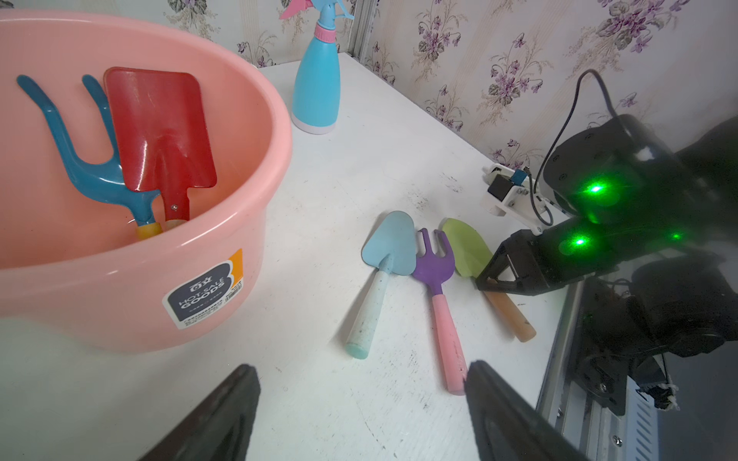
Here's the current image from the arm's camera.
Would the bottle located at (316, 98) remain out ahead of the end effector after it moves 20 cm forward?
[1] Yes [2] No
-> 1
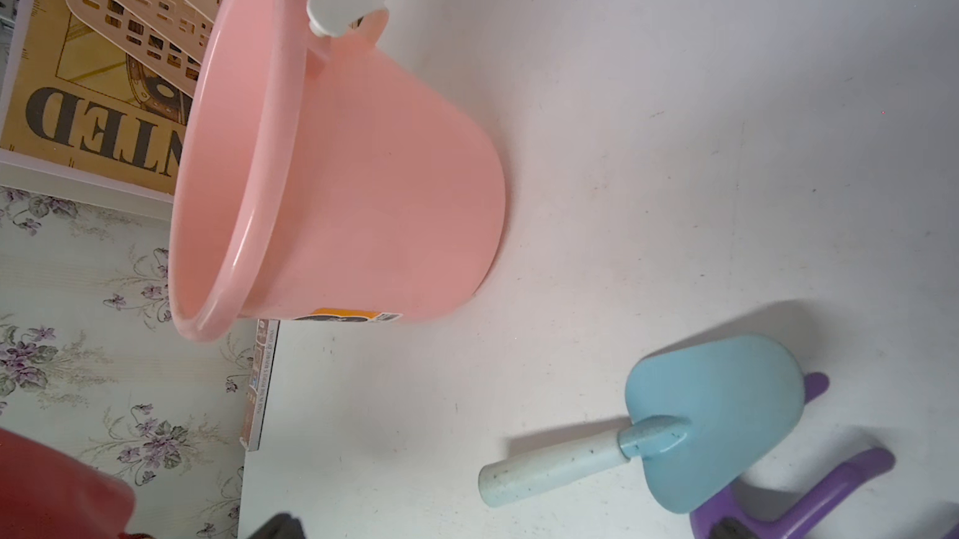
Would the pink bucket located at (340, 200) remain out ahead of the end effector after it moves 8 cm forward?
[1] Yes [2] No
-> 1
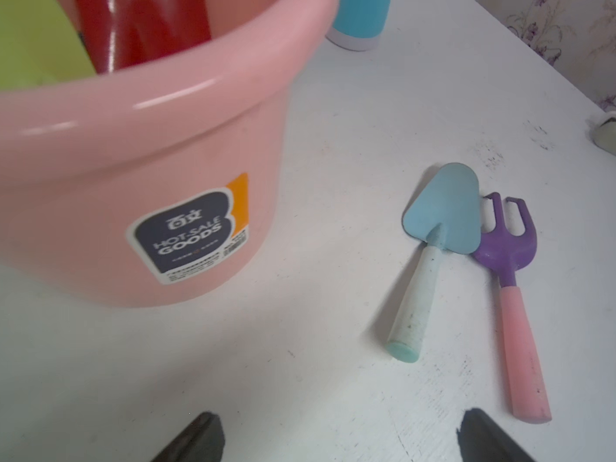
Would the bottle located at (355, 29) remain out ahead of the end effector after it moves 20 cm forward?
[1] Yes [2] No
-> 1
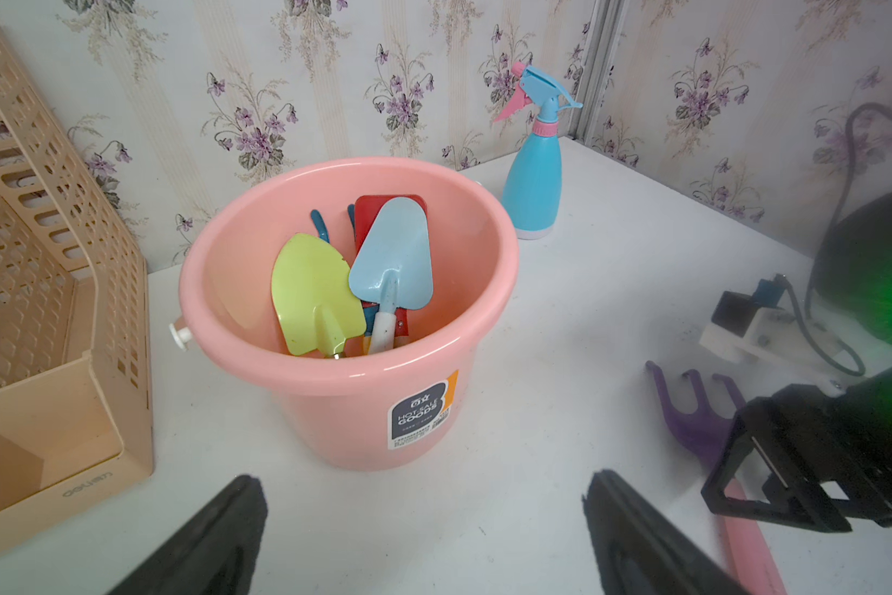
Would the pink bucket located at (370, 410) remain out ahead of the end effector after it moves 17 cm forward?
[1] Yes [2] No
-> 2
